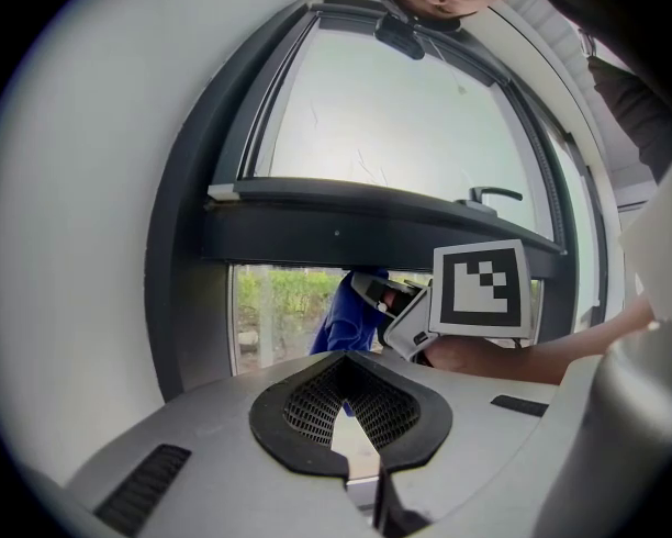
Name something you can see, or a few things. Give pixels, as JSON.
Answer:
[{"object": "cloth", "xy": [343, 318]}]

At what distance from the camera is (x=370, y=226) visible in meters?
0.19

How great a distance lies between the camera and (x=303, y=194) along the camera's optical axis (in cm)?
17.2

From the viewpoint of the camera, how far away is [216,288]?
0.662 feet

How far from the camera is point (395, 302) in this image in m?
0.15

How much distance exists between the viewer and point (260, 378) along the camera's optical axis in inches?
2.72

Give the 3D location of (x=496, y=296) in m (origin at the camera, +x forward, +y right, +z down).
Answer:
(0.075, 0.097, 0.017)

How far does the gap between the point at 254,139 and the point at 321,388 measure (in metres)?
0.27

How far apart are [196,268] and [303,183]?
6.13 inches

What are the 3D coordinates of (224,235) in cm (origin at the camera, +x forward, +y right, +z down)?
(17.4, -13.1, -3.9)

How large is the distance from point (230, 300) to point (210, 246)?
10.3 cm

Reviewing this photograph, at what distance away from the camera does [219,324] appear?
8.05 inches

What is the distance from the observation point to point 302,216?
0.602ft

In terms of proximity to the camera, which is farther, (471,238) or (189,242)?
(471,238)

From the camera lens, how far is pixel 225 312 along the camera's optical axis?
0.22m

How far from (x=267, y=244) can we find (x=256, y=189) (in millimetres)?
62
